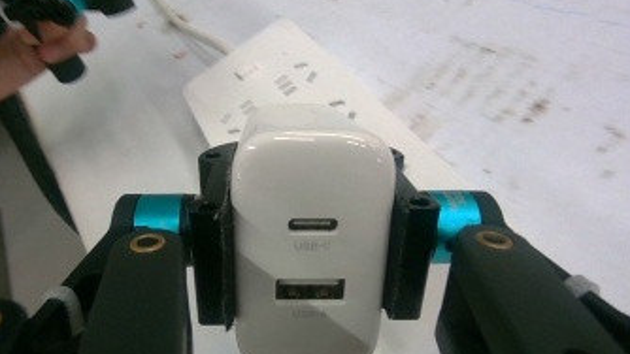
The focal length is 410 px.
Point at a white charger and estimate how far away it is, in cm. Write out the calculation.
Location: (312, 168)
Edge pixels: (234, 238), (387, 238)
Span in the image = 387 − 234 = 153 px
Actual span ≈ 3.2 cm
Depth = focal length × actual span ÷ span in the image = 410 × 3.2 ÷ 153 = 8.6 cm
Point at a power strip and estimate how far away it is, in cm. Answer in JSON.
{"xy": [280, 70], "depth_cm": 24.7}
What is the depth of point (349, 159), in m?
0.081
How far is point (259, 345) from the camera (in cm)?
9.6
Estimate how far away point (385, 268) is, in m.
0.091
